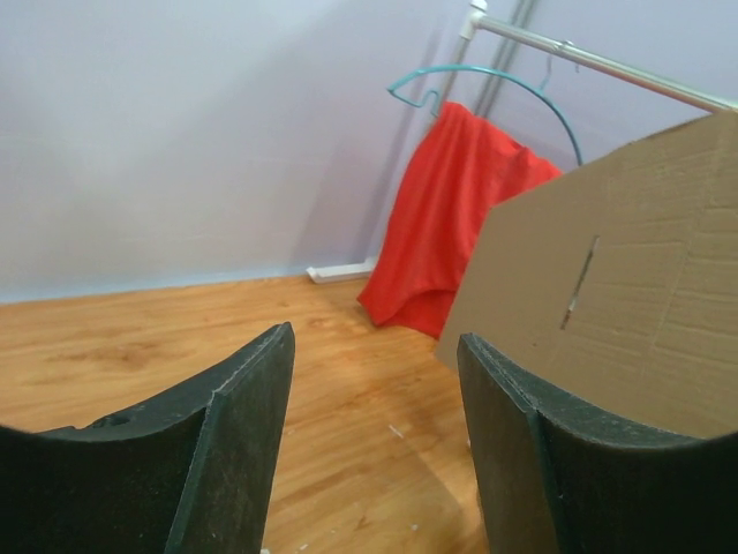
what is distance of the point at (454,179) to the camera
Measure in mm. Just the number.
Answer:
737
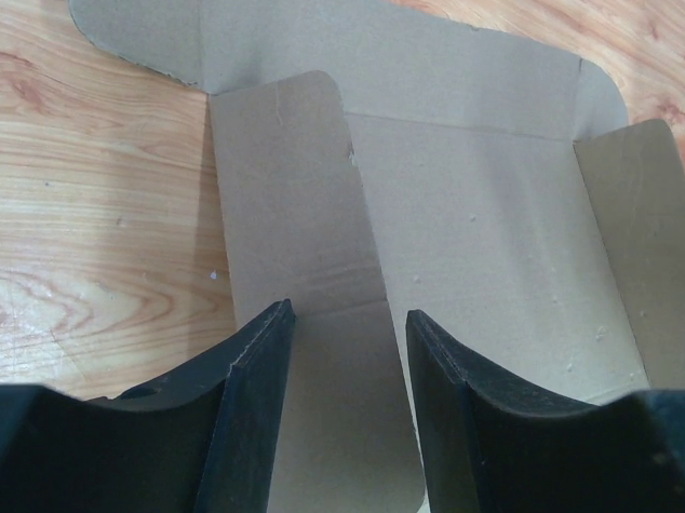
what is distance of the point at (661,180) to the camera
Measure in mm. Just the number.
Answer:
267
